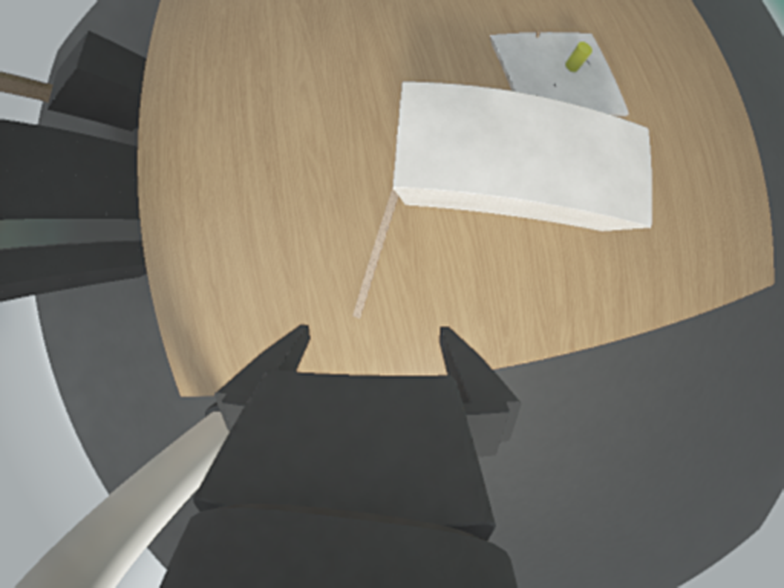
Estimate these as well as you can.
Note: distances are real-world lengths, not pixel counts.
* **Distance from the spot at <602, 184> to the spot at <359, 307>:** 0.294 meters
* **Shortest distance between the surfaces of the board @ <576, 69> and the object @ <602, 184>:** 0.017 meters
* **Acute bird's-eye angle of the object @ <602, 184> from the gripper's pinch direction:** 4 deg
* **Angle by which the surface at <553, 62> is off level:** 0 deg
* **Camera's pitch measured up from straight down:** 12 deg
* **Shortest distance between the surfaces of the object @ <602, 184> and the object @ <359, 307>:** 0.007 meters
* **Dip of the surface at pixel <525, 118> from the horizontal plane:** 0 deg
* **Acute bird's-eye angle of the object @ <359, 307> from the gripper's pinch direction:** 73 deg
